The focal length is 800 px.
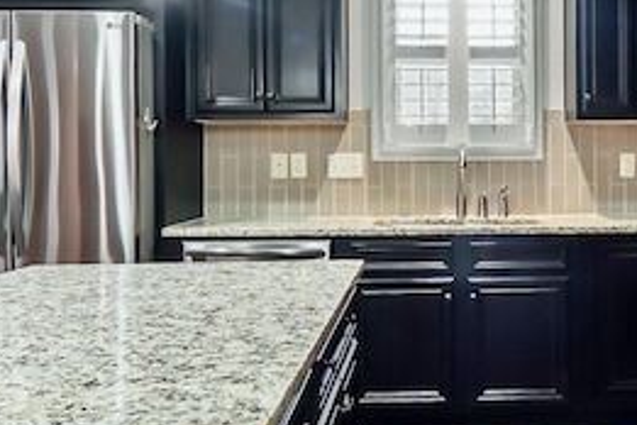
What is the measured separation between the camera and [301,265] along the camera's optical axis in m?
2.37

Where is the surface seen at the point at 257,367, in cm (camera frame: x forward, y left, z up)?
(125, 8, -23)

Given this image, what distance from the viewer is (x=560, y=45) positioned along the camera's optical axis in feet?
12.9

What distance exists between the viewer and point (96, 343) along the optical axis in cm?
147

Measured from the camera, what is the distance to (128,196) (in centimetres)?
351

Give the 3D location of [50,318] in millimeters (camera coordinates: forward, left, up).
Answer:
(1702, 495, -198)

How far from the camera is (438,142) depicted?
4030 mm

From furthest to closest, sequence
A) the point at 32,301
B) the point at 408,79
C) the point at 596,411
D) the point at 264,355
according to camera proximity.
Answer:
the point at 408,79
the point at 596,411
the point at 32,301
the point at 264,355

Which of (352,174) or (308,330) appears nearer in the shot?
(308,330)

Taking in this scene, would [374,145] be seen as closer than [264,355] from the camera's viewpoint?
No

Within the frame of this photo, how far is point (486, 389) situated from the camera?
137 inches

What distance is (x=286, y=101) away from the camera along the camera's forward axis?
3.84 m

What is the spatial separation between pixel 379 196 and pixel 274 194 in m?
0.53

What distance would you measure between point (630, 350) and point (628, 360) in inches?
1.7

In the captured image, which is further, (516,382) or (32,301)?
(516,382)

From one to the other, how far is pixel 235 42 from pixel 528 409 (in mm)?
2128

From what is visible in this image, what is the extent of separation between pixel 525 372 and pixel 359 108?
1.57 m

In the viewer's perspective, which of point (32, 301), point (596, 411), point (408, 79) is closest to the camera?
point (32, 301)

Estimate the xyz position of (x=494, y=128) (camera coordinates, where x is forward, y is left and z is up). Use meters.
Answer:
(3.98, -0.90, 0.43)

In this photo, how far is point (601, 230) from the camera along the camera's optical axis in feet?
11.0

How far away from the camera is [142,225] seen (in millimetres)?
3575

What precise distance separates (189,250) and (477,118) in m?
1.52

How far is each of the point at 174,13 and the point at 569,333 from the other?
7.47 ft
